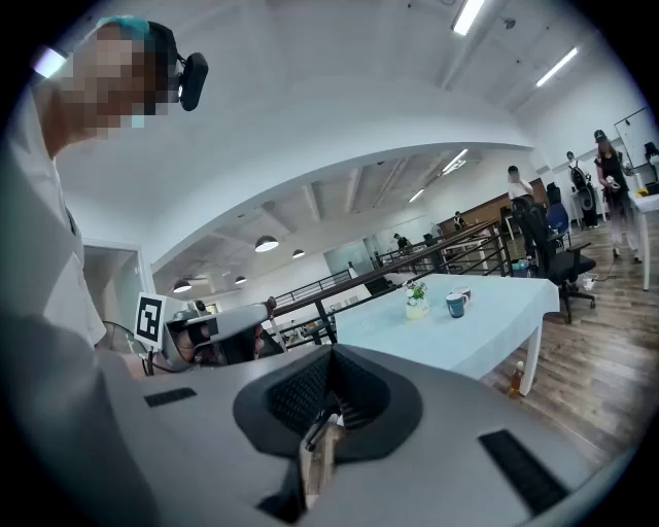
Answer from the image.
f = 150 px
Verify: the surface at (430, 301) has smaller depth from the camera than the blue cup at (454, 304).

no

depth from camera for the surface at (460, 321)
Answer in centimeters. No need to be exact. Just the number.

51

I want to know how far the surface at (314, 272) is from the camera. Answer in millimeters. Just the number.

6560

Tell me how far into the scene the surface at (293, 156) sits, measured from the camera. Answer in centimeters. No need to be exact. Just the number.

142

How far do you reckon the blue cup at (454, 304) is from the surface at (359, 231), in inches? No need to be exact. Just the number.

243

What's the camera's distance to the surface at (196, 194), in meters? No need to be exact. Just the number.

1.40

